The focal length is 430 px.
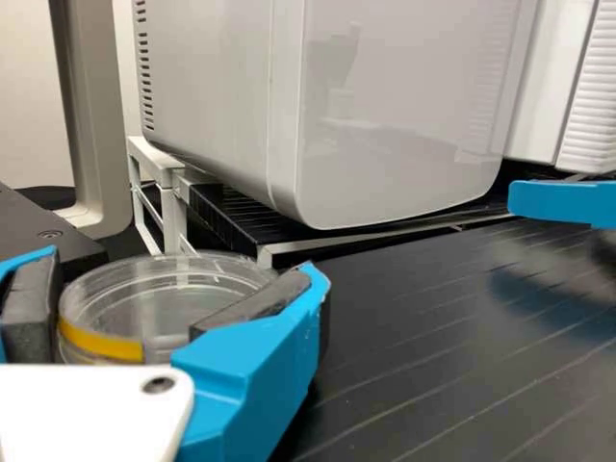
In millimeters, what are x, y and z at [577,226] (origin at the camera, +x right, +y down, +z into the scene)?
(236, -1, 379)

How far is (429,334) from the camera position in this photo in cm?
20.7

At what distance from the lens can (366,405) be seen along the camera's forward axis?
0.160m

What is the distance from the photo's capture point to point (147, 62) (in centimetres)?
45.4

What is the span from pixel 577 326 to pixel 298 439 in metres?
0.159

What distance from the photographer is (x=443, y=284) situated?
26.0cm

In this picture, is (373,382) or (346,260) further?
(346,260)

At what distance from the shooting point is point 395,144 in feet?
1.075

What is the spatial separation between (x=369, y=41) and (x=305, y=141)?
0.076m

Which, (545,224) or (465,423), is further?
(545,224)

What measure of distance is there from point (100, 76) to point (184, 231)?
307mm

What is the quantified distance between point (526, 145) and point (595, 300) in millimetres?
256

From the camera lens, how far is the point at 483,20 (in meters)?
0.346

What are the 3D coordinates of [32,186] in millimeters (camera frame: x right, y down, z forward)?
(-528, -80, 843)

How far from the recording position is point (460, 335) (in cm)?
20.7

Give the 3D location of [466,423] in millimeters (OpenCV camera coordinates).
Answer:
(57, 69, 154)

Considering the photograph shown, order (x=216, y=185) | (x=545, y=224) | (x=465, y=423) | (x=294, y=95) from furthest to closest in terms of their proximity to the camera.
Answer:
(x=216, y=185) → (x=545, y=224) → (x=294, y=95) → (x=465, y=423)

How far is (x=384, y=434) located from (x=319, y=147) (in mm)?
184

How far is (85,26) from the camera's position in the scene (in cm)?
25.6

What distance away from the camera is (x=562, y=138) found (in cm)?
43.5

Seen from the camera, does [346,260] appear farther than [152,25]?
No

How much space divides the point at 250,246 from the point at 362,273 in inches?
3.66

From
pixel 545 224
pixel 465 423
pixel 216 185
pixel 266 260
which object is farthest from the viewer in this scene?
pixel 216 185
